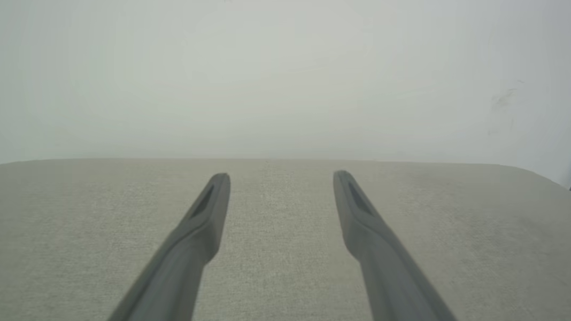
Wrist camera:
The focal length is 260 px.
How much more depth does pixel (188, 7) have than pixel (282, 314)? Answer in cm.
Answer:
27.5 centimetres
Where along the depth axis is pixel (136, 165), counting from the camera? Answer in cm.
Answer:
42.4 centimetres
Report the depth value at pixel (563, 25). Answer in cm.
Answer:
60.4 centimetres
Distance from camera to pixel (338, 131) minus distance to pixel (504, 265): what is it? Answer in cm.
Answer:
37.5 centimetres
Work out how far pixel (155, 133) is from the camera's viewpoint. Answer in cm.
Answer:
60.4 centimetres
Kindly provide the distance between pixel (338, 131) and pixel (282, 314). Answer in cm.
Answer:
50.3 centimetres
